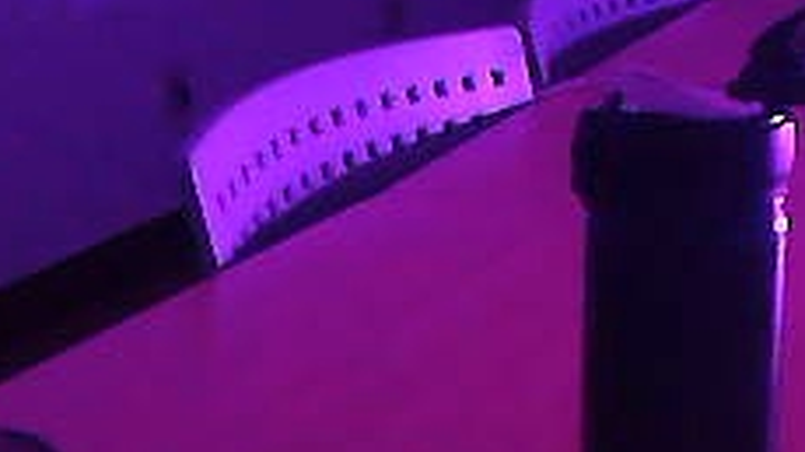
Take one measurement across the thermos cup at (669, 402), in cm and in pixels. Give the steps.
Real size ≈ 6.1 cm
Edge pixels: (582, 402), (775, 402)
Size in the image = 775 - 582 = 193 px
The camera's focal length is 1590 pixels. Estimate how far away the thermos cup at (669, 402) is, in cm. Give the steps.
Depth = focal length · real size / size in the image = 1590 · 6.1 / 193 = 50.3 cm
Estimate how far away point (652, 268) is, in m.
0.475
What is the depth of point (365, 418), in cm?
76.4
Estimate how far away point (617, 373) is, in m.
0.494
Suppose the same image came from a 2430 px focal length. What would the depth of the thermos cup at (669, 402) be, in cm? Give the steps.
Depth = focal length · real size / size in the image = 2430 · 6.1 / 193 = 76.8 cm
